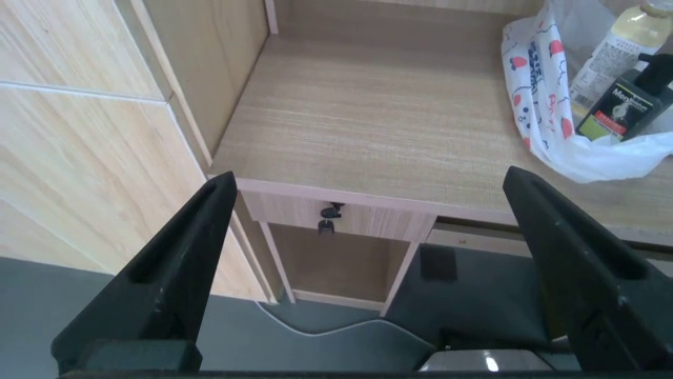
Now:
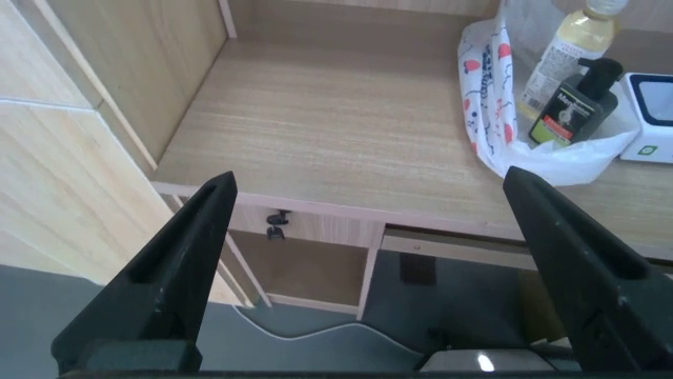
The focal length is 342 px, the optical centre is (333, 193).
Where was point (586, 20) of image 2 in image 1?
[643, 16]
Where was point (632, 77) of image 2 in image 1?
out of view
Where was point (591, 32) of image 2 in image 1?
[648, 27]
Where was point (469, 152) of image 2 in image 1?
[519, 147]
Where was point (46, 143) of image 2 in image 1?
[107, 136]
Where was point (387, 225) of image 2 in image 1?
[438, 218]
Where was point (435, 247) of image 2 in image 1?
[481, 241]
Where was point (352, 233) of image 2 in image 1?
[401, 226]
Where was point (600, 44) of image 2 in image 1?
[656, 40]
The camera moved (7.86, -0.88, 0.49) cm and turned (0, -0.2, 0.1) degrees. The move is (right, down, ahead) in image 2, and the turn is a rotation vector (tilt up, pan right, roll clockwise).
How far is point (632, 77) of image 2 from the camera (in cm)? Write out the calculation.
Match in image 1: out of view, so can't triangulate
Estimated depth ≈ 47.9 cm
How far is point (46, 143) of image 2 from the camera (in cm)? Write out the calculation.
Match in image 1: (107, 136)
Lens distortion: small
Corrected for the turn = (107, 136) rotated by (0, 0.2, -0.1) degrees = (109, 137)
Shift in x = 109 - 46 = 63 px
Pixels from centre = 109 - 333 = -224 px
Depth = (focal length · move right - pixels from centre · move ahead) / shift = (342 · 7.86 - (-224) · 0.49) / 63 = (2688.12 - (-109.76)) / 63 = 2797.88 / 63 = 44.4 cm
